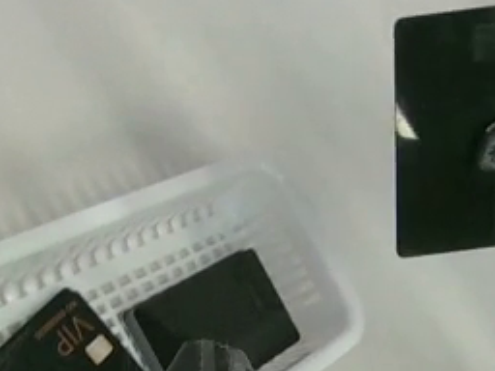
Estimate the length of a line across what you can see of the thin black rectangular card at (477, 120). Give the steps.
Actual span ~ 8.0 cm
Endpoints: (477, 10), (477, 246)
Span in pixels = 246 - 10 = 236 px
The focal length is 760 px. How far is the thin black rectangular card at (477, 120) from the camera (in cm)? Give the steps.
Depth = focal length * actual span / span in pixels = 760 * 8.0 / 236 = 25.8 cm
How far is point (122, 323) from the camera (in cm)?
33.8
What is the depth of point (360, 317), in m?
0.367
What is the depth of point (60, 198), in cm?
34.7
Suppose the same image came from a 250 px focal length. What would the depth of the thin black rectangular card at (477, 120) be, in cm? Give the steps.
Depth = focal length * actual span / span in pixels = 250 * 8.0 / 236 = 8.5 cm
